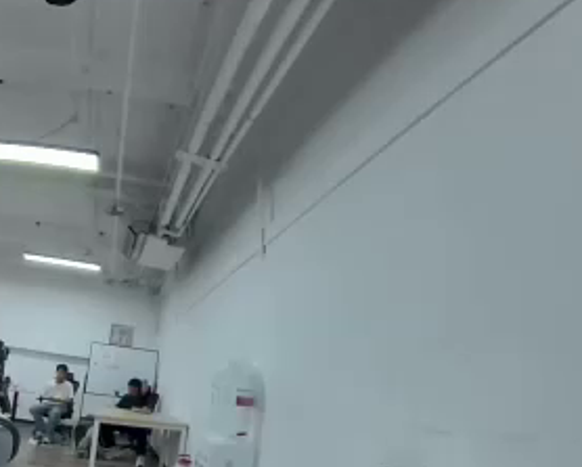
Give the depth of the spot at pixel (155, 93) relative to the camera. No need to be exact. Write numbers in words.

Two hundred forty-one centimetres

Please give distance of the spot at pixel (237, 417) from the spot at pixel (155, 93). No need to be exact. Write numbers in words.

Two hundred forty-three centimetres

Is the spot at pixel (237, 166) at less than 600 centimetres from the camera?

Yes

